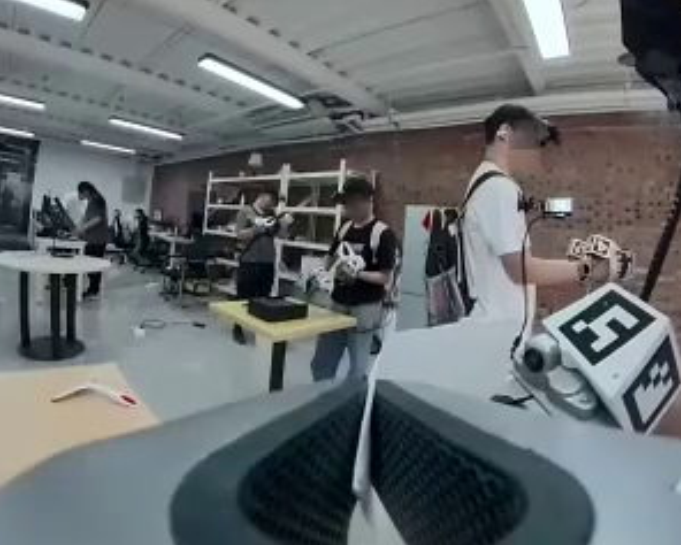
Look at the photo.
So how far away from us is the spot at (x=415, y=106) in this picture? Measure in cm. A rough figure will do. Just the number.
403
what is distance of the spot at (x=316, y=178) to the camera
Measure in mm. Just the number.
4186
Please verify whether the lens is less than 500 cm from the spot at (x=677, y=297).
yes
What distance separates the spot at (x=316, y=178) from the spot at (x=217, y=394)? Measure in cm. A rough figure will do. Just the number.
276
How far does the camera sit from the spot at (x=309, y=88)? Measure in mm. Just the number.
3629
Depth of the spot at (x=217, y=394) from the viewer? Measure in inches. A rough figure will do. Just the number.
96
